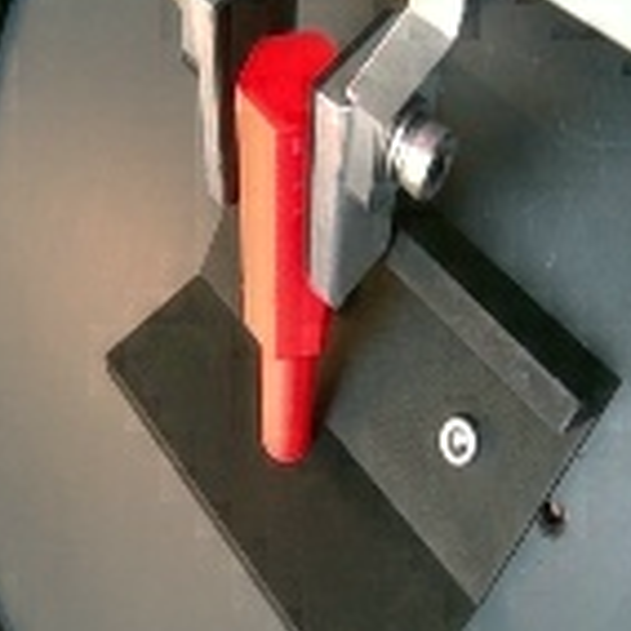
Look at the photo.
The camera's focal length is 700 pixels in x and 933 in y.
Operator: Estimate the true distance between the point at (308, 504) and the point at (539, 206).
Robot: 87 millimetres
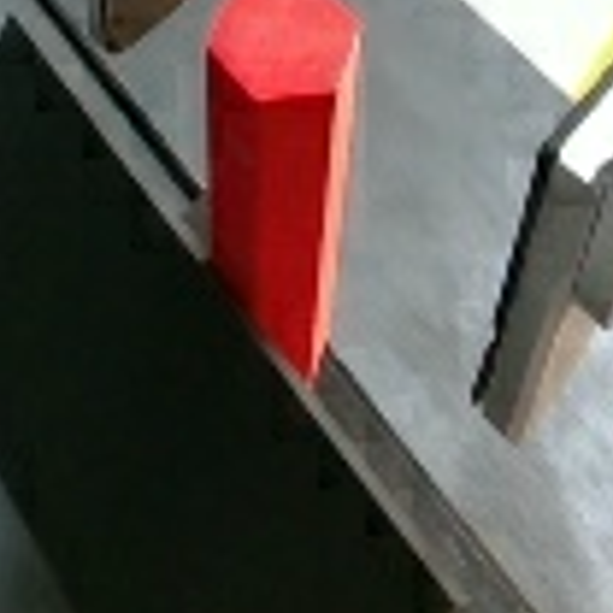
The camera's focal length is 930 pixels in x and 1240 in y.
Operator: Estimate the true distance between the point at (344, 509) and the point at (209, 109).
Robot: 49 millimetres
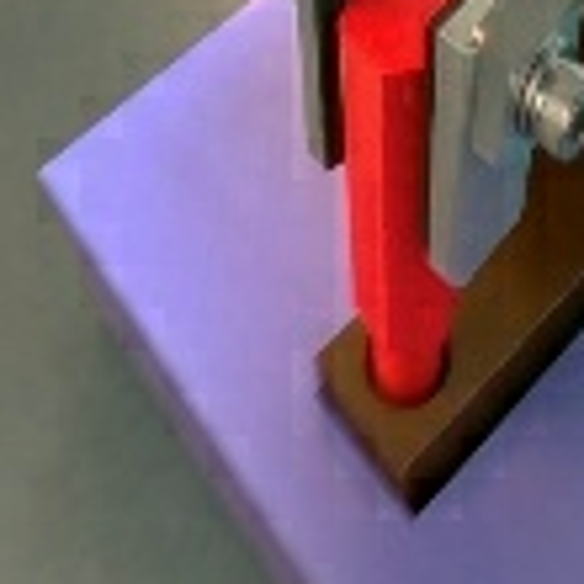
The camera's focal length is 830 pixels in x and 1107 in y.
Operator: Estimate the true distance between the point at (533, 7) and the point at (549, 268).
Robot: 84 millimetres
